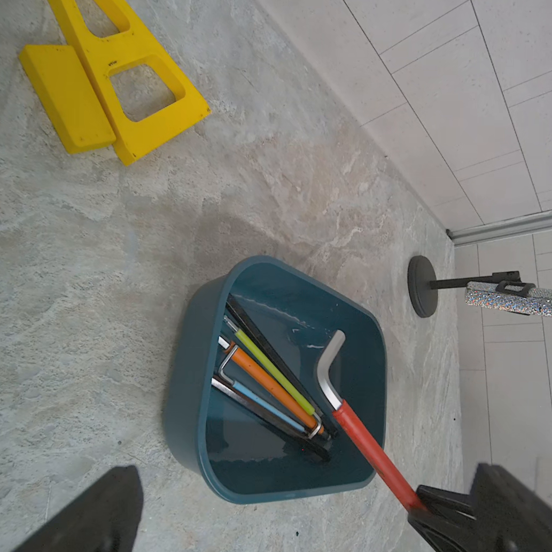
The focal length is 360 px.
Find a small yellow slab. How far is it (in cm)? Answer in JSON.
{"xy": [54, 69], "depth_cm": 22.5}
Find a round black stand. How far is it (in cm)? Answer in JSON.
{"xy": [421, 270], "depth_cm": 67.3}
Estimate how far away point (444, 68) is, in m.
0.494
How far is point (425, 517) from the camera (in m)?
0.276
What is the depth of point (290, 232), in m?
0.405
